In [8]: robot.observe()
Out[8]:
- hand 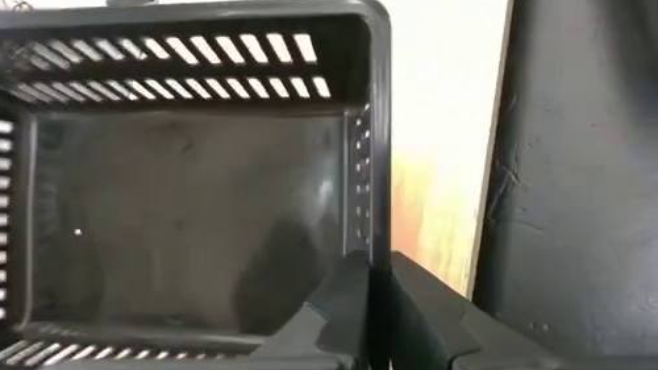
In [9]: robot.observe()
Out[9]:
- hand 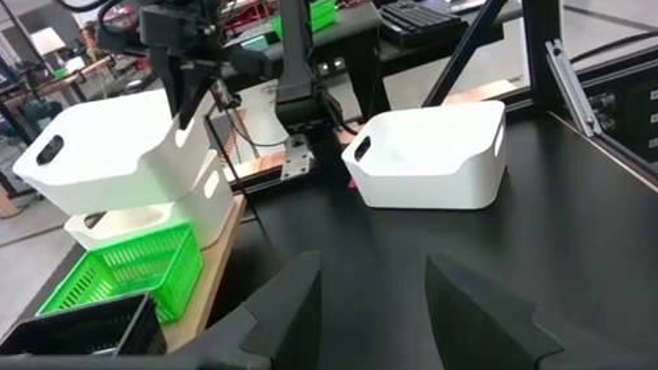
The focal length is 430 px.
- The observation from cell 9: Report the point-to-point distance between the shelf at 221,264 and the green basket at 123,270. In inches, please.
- 5.0 in.
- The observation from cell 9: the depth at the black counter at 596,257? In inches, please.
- 15.6 in.
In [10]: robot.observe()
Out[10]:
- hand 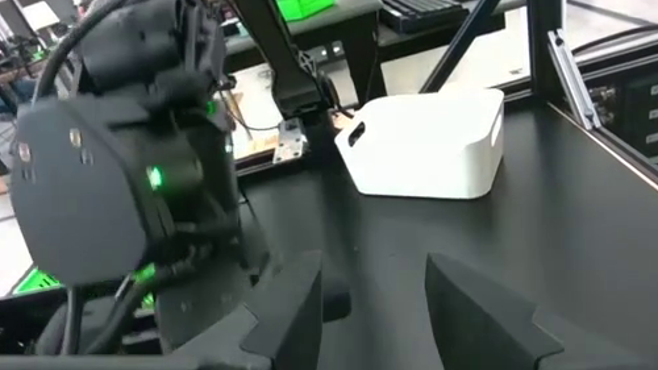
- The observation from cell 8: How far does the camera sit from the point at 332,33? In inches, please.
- 4.4 in.
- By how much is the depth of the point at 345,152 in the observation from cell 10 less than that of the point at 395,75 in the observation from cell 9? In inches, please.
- 20.3 in.
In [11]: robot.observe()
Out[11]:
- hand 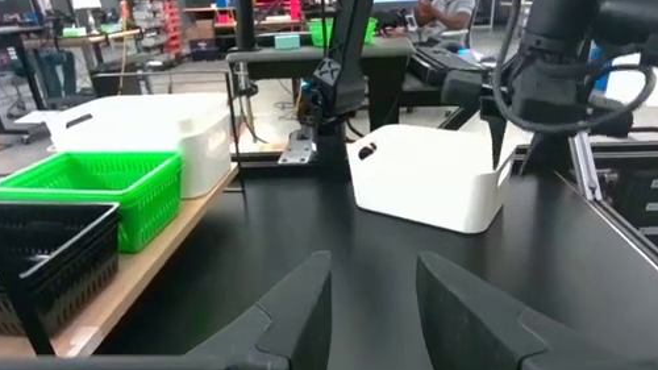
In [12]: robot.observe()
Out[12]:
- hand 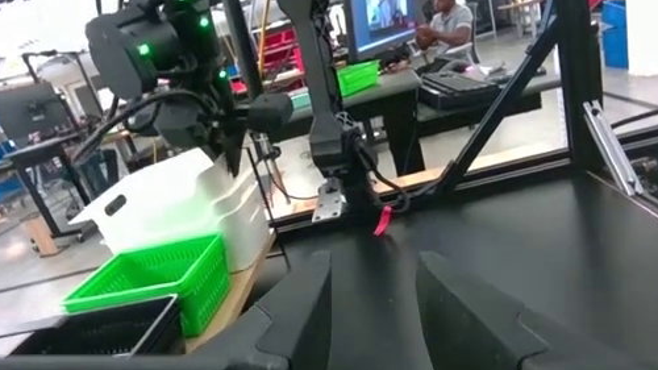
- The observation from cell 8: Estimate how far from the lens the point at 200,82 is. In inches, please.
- 5.7 in.
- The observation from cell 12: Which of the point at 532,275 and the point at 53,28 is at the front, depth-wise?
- The point at 532,275.
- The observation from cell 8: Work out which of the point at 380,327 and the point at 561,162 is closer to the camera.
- The point at 380,327.
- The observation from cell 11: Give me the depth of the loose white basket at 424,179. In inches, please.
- 19.5 in.
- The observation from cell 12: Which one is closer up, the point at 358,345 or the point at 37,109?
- The point at 358,345.
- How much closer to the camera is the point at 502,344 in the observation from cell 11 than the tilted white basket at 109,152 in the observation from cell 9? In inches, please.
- 20.5 in.
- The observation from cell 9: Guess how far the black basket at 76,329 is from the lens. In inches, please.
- 16.2 in.
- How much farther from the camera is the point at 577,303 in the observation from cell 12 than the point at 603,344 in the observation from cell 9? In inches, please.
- 13.1 in.
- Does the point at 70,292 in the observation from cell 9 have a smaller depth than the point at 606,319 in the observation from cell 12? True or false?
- False.
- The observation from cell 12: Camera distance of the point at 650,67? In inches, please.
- 137.5 in.
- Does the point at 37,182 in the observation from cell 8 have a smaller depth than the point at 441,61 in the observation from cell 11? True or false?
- True.
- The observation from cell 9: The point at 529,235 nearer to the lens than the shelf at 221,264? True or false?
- True.
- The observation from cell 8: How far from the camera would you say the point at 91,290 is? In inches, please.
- 6.5 in.
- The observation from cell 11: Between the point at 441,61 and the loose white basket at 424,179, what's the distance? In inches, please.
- 26.2 in.
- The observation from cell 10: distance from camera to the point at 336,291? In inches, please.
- 11.4 in.
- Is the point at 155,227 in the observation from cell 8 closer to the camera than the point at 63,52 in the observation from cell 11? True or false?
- True.
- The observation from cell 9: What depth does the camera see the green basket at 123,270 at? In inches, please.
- 20.9 in.
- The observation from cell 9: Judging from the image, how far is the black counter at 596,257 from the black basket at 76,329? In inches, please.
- 19.9 in.
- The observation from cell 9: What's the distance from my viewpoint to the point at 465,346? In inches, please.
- 3.2 in.
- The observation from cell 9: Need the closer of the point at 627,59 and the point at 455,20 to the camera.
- The point at 627,59.
